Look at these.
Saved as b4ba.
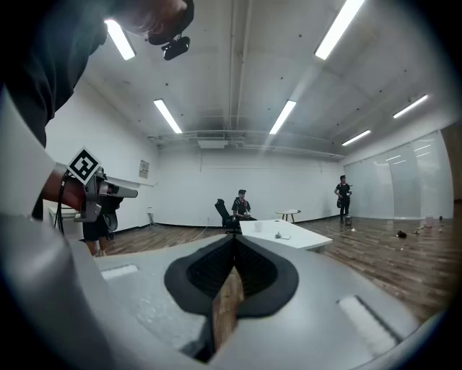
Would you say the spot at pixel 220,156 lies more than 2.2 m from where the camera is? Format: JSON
{"result": true}
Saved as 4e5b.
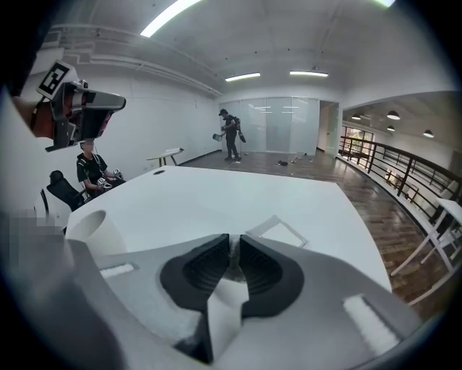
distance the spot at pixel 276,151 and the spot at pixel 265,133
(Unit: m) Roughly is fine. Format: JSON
{"result_m": 0.8}
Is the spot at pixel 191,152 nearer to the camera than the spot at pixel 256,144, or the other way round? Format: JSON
{"result": "spot at pixel 191,152"}
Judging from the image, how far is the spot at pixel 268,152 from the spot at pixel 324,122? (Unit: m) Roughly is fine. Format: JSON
{"result_m": 3.1}
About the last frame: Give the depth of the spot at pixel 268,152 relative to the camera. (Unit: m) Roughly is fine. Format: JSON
{"result_m": 4.3}
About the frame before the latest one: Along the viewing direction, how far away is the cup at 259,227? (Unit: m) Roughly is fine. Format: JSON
{"result_m": 0.9}
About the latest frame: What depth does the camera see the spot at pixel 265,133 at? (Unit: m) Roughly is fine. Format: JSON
{"result_m": 4.1}
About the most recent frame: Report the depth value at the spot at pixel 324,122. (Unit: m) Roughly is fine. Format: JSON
{"result_m": 3.7}
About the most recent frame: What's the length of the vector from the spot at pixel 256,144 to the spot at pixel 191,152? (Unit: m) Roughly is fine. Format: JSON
{"result_m": 2.6}
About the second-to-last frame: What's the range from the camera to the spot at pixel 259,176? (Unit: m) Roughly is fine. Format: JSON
{"result_m": 3.7}
